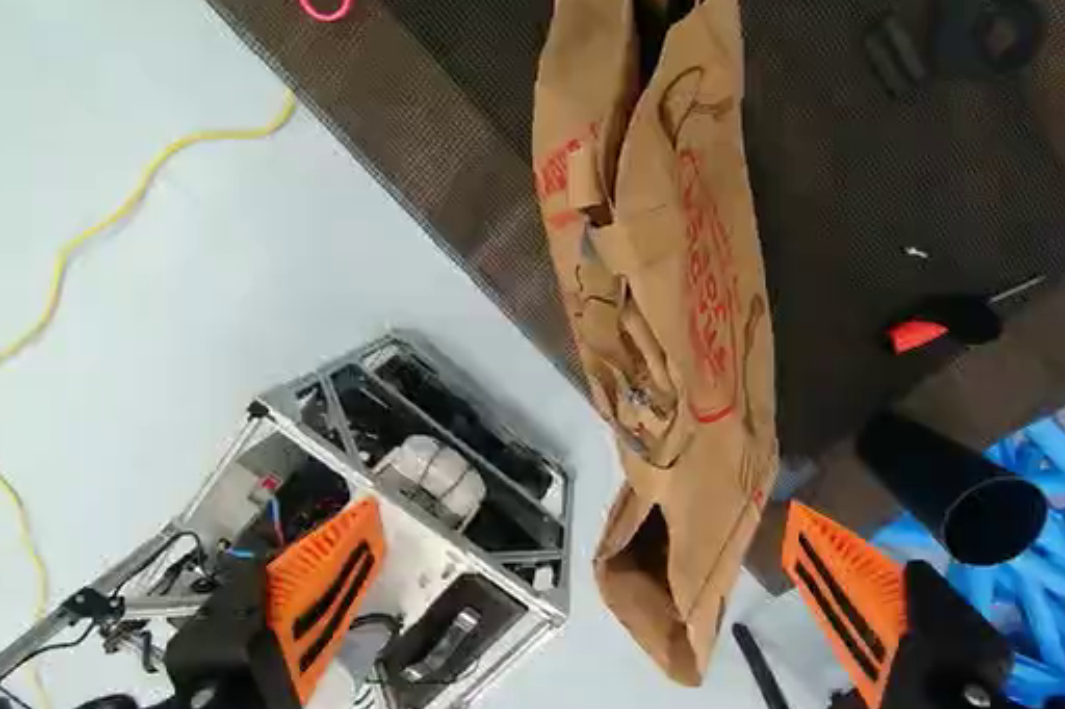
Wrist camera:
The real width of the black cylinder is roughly 0.08 m.
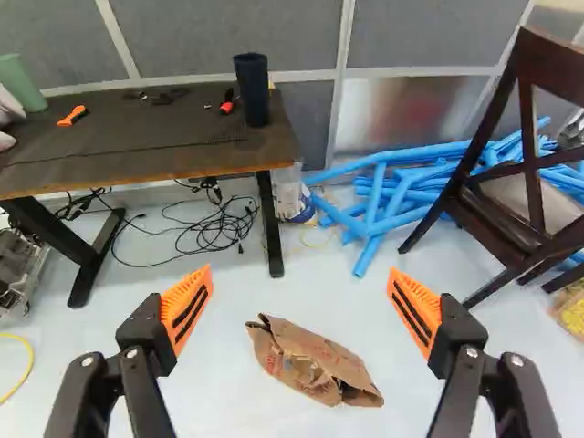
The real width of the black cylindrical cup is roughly 0.07 m.
